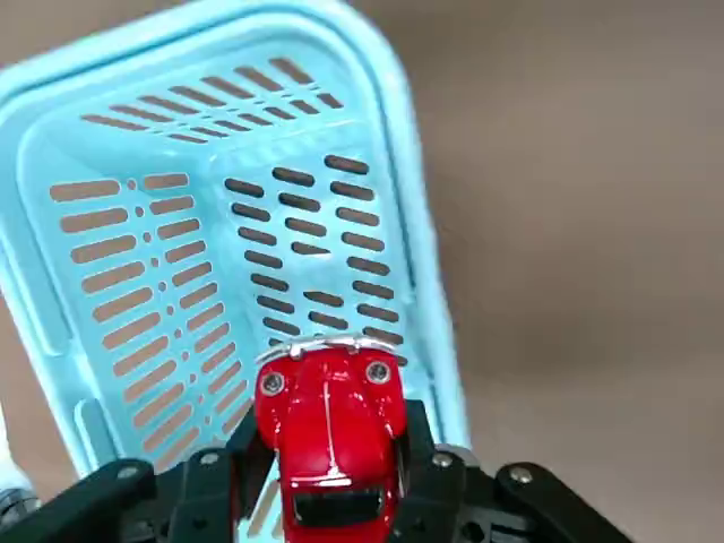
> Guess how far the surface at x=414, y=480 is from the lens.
99mm from the camera.
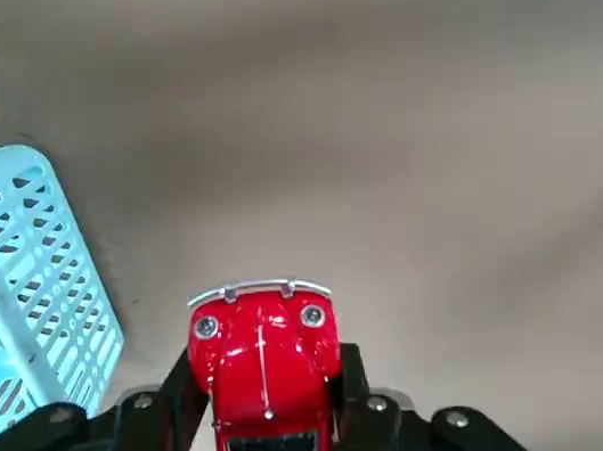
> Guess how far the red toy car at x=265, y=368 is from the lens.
123mm from the camera.
